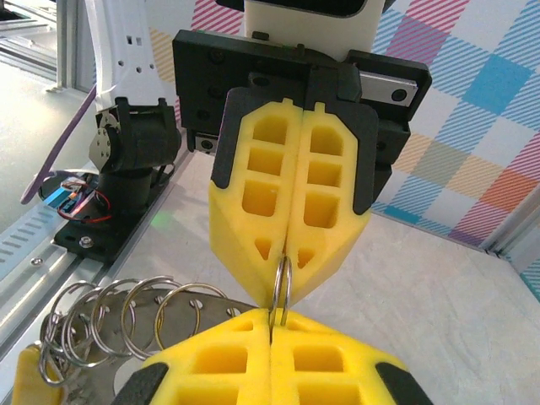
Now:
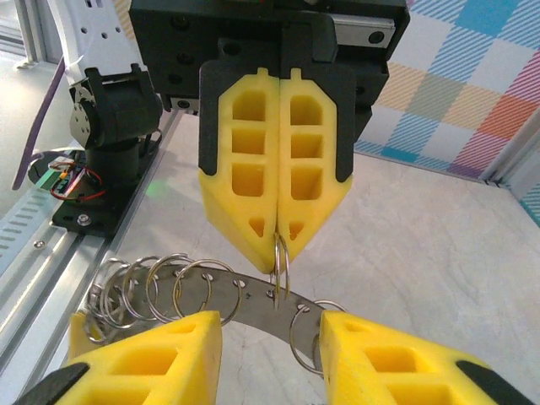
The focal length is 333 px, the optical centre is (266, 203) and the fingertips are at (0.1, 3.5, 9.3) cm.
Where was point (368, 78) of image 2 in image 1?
[390, 133]
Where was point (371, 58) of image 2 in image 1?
[393, 118]
